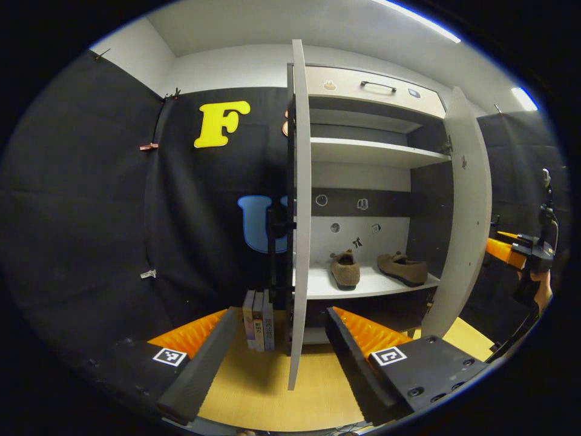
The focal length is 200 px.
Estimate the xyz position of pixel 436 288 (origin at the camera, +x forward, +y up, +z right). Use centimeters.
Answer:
(46.8, -26.1, 49.5)

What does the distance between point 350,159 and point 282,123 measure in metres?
0.53

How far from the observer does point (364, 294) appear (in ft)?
1.57

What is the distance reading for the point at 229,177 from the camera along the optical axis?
94.3cm

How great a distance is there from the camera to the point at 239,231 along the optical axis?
3.234ft

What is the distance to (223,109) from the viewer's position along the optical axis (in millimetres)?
879

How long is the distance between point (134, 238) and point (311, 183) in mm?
849

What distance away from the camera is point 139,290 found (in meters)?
0.65

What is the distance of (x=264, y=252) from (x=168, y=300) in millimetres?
643

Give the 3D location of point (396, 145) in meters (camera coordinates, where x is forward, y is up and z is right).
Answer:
(0.472, 0.242, 0.315)

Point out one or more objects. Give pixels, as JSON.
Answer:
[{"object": "dark handle", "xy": [377, 86]}, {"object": "wooden floor", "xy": [262, 387]}]

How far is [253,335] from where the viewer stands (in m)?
0.62

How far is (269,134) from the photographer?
95.6cm

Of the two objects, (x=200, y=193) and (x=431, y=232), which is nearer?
(x=431, y=232)

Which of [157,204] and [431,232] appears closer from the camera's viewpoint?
[431,232]

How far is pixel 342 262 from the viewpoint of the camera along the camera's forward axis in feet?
2.12

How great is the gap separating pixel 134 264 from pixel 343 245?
0.94 m

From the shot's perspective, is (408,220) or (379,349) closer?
(379,349)
